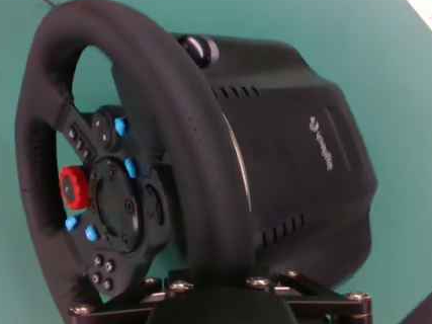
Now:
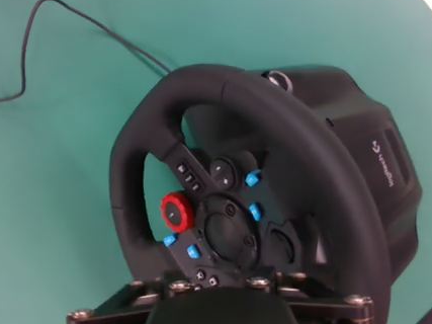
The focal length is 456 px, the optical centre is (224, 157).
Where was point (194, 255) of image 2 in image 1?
[92, 237]
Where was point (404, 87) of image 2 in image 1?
[367, 72]
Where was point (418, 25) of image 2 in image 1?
[385, 6]
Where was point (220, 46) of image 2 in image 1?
[167, 22]
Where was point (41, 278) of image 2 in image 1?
out of view
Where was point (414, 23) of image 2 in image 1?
[380, 3]
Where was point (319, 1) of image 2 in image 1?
out of view
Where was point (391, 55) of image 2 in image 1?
[353, 36]
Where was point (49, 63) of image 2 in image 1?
out of view
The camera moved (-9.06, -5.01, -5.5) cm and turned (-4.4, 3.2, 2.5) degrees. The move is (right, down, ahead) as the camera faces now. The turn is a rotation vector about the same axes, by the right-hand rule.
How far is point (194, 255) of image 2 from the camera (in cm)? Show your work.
In image 1: (92, 237)
Lens distortion: small
With the camera's turn undone = (92, 237) rotated by (4.4, -3.2, -2.5) degrees = (68, 209)
Disparity in x = 68 - 194 = -126 px
Pixels from centre = 68 - 224 = -156 px
Depth = (focal length * move right - pixels from centre * move ahead) / disparity = (456 * (-9.06) - (-156) * (-5.5)) / (-126) = (-4131.36 - 858) / (-126) = -4989.36 / (-126) = 39.6 cm
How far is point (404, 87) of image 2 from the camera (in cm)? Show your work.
In image 1: (367, 72)
Lens distortion: small
With the camera's turn undone = (367, 72) rotated by (4.4, -3.2, -2.5) degrees = (337, 31)
Disparity in x = 337 - 404 = -67 px
Pixels from centre = 337 - 224 = 113 px
Depth = (focal length * move right - pixels from centre * move ahead) / disparity = (456 * (-9.06) - 113 * (-5.5)) / (-67) = (-4131.36 - (-621.5)) / (-67) = -3509.86 / (-67) = 52.4 cm
